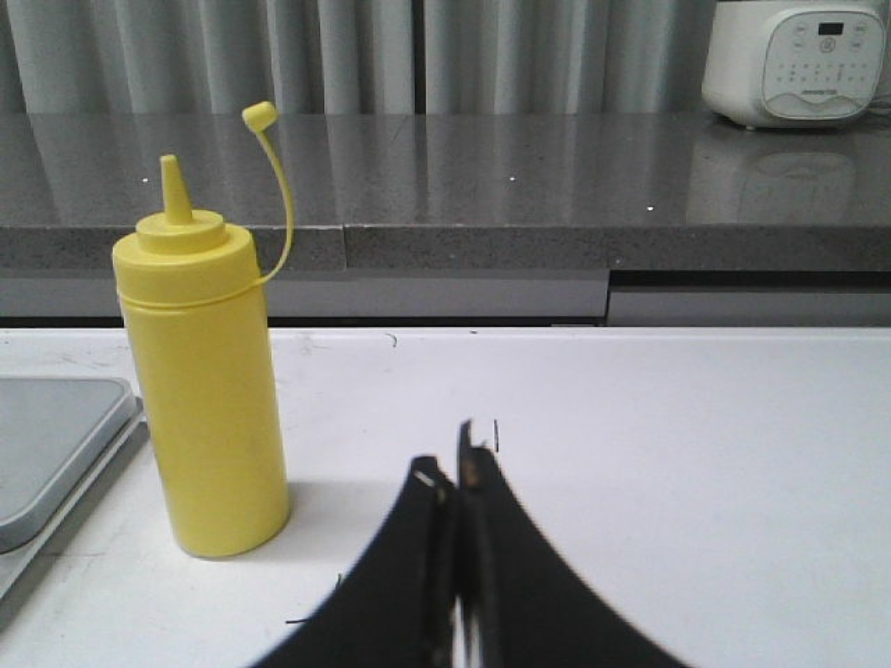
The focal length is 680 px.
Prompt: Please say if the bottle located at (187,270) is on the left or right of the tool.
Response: Left.

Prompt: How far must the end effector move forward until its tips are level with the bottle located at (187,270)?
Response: Roughly 18.6 centimetres.

